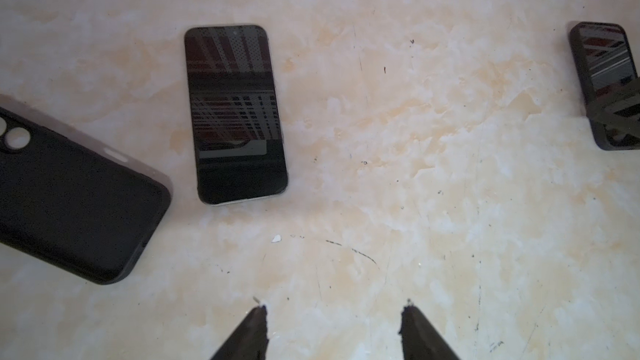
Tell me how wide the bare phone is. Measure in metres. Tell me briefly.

The width of the bare phone is 0.070 metres.

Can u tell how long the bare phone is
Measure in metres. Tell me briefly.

Lengthwise, the bare phone comes in at around 0.146 metres.

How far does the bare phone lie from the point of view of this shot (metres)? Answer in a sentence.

The bare phone appears at a camera distance of 0.208 metres.

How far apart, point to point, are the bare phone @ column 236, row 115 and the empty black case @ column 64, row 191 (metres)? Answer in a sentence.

The vector from the bare phone to the empty black case has a length of 0.132 metres.

